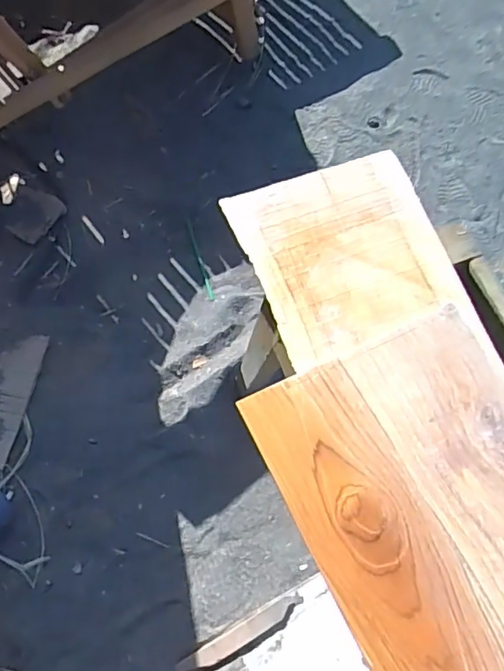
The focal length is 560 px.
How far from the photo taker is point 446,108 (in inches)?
48.42

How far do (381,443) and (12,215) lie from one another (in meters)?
0.936

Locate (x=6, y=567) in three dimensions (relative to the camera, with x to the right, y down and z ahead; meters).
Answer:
(-0.401, 0.380, 0.884)

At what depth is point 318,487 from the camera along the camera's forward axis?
516 mm

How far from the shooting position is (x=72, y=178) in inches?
46.56

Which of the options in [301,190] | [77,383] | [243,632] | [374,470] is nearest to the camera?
[374,470]

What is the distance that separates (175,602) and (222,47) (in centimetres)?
117.1

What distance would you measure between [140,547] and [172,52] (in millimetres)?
1072

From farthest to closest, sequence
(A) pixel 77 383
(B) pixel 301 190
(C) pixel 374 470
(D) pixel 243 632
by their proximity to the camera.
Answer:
(A) pixel 77 383, (D) pixel 243 632, (B) pixel 301 190, (C) pixel 374 470

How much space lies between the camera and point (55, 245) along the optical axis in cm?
111.8

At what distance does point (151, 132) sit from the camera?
4.004 ft

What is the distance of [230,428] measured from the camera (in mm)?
971

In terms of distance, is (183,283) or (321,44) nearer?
(183,283)

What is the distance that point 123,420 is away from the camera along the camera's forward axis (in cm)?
97.9

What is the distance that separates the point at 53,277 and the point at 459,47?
40.38 inches

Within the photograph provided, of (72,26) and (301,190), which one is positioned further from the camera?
(72,26)

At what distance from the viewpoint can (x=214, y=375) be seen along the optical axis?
1017mm

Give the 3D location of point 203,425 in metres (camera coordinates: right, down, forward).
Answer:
(-0.087, 0.160, 0.978)

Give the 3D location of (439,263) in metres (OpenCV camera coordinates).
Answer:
(0.203, -0.078, 0.609)

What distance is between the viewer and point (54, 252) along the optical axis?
111.4 centimetres

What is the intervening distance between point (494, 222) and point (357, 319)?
2.264 feet

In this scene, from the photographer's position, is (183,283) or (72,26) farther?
(72,26)

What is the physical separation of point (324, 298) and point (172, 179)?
0.720 meters
